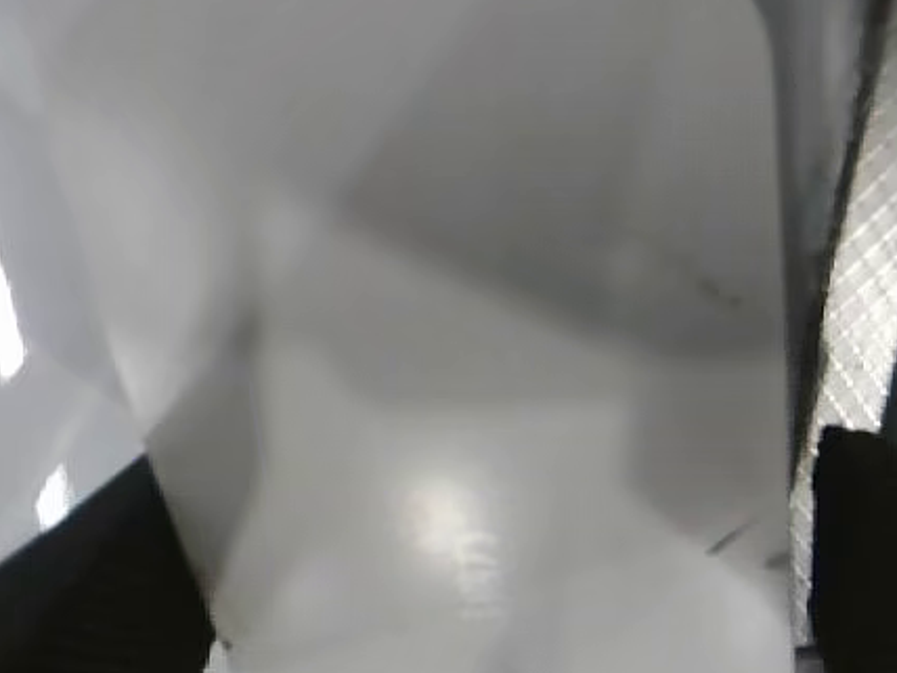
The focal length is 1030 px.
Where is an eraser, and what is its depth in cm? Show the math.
Position in the image: (478, 346)
Opposite edges: (125, 379), (780, 355)
Size in pixels = sqrt((780 - 125)^2 + (379 - 355)^2) = 655 px
Actual size: about 6.5 cm
Distance = focal length * actual size / size in pixels = 1030 * 6.5 / 655 = 10.2 cm
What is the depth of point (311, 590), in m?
0.112
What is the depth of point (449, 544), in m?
0.110
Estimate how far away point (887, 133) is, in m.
0.113
